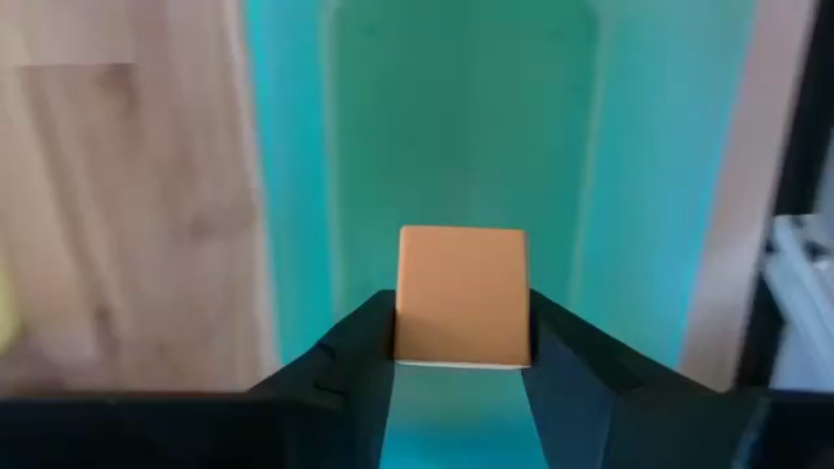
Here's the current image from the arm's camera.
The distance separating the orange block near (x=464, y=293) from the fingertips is 1.7cm.
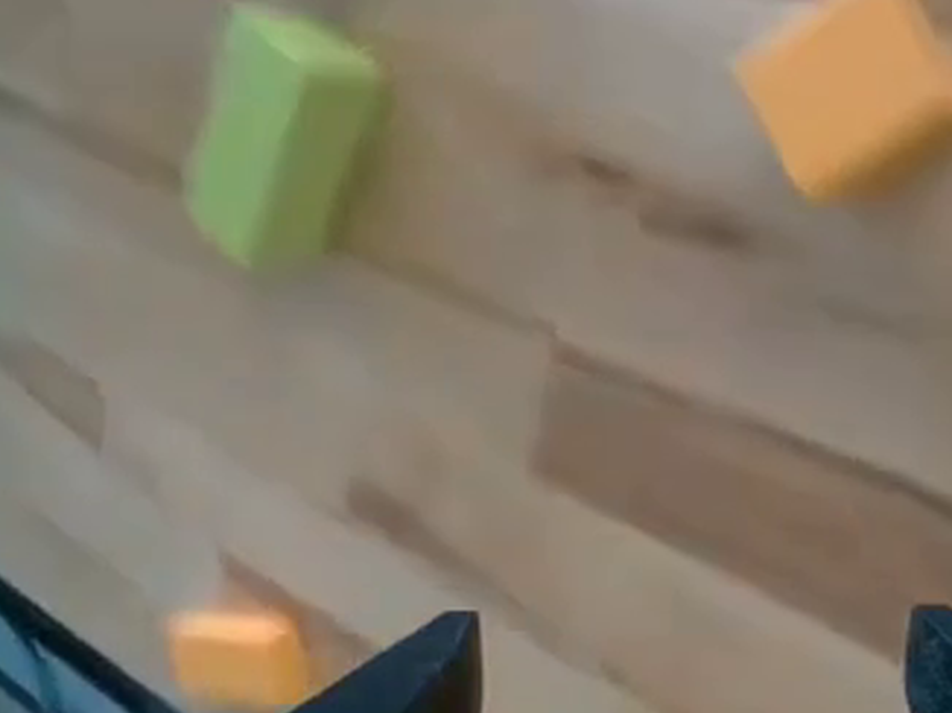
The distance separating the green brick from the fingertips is 19.9cm.
